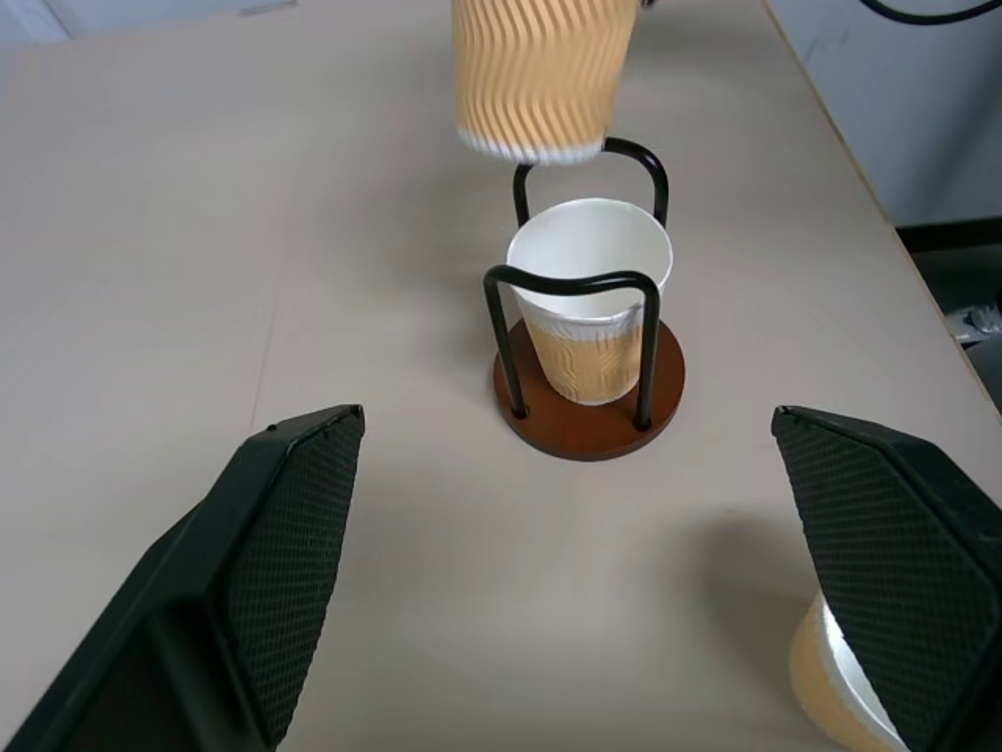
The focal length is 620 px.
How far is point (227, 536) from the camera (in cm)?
6.3
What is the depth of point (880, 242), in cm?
37.5
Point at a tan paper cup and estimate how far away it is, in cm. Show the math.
Location: (537, 61)
Opposite edges: (456, 81), (617, 81)
Span in the image = 617 - 456 = 161 px
Real span ≈ 5.3 cm
Distance = focal length · real span / span in the image = 620 · 5.3 / 161 = 20.4 cm
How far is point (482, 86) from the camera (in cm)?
19.9
